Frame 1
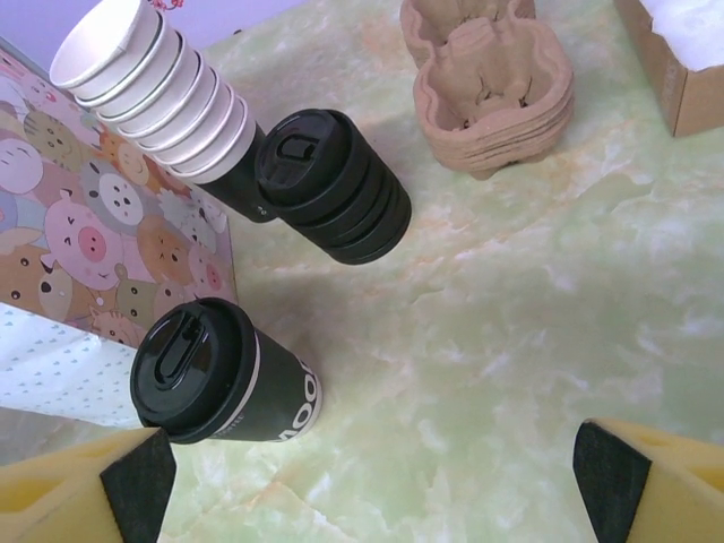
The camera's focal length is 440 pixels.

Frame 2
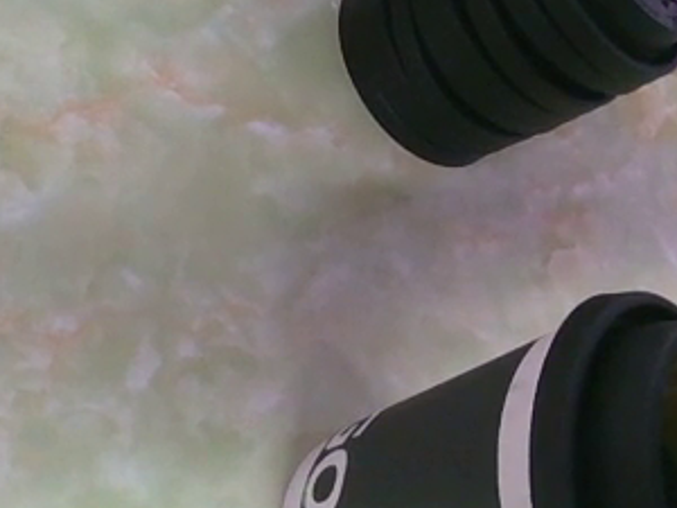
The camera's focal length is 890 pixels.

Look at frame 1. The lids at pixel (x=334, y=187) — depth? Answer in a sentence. Seen from the camera, the lids at pixel (x=334, y=187) lies at a depth of 30.1 centimetres.
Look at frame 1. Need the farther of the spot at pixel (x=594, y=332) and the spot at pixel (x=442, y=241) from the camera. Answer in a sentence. Of the spot at pixel (x=594, y=332) and the spot at pixel (x=442, y=241), the one farther from the camera is the spot at pixel (x=442, y=241).
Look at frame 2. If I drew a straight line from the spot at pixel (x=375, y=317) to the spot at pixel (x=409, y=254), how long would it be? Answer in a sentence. A straight line from the spot at pixel (x=375, y=317) to the spot at pixel (x=409, y=254) would be 3.2 centimetres long.
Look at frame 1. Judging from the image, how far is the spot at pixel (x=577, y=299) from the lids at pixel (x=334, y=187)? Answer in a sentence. The spot at pixel (x=577, y=299) and the lids at pixel (x=334, y=187) sit about 18.0 centimetres from each other.
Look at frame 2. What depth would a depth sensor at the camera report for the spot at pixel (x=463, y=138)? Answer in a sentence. The spot at pixel (x=463, y=138) sits 32.8 centimetres from the camera.
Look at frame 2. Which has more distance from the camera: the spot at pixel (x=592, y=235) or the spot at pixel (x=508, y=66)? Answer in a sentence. As for the spot at pixel (x=508, y=66) and the spot at pixel (x=592, y=235), the farther away is the spot at pixel (x=592, y=235).
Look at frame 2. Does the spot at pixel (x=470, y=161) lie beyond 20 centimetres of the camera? Yep.
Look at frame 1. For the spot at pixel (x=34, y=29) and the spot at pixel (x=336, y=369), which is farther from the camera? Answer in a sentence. Of the spot at pixel (x=34, y=29) and the spot at pixel (x=336, y=369), the one with the larger depth is the spot at pixel (x=34, y=29).
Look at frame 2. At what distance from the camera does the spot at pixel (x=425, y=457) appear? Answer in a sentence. The spot at pixel (x=425, y=457) lies at roughly 20.7 centimetres from the camera.
